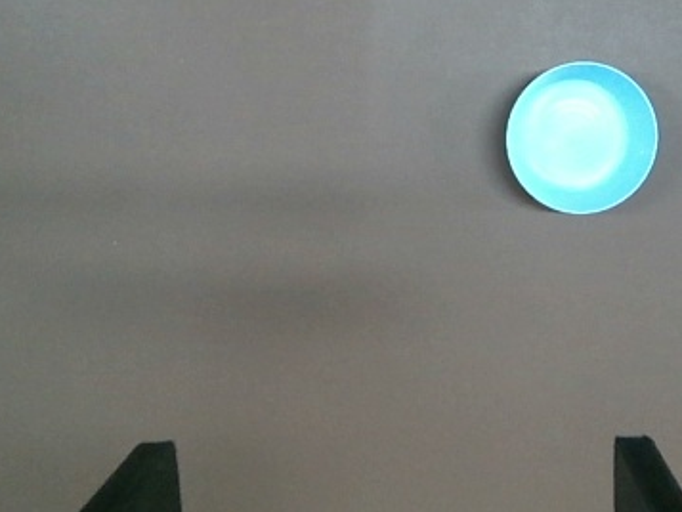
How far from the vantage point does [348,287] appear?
0.652 meters

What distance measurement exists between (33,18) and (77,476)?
0.404 metres

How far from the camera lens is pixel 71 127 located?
0.653 m

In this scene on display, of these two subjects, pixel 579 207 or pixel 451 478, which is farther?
pixel 451 478

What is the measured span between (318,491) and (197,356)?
0.163 metres

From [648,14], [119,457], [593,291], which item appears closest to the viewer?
[648,14]

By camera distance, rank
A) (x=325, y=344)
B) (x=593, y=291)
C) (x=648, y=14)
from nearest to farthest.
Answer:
(x=648, y=14)
(x=593, y=291)
(x=325, y=344)

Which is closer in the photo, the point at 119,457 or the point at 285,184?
the point at 285,184

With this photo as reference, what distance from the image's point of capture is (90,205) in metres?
0.666

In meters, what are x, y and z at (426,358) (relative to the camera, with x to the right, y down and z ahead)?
(0.077, 0.089, 0.657)

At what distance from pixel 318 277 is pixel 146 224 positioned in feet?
0.505

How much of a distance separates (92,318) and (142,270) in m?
0.062

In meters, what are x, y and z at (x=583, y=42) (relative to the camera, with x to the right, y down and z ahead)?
(0.201, -0.177, 0.582)

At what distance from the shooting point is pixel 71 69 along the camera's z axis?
0.643 metres

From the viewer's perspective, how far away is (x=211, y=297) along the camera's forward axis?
2.196 ft

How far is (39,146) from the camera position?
660mm

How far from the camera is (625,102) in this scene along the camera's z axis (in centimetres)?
57.2

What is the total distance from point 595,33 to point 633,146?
10.0 centimetres

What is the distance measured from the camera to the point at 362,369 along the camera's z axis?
66.6cm

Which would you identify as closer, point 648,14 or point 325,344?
point 648,14

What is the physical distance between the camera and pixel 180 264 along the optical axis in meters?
0.667

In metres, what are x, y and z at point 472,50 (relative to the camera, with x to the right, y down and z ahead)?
(0.110, -0.171, 0.595)

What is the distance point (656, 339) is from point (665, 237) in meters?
0.091
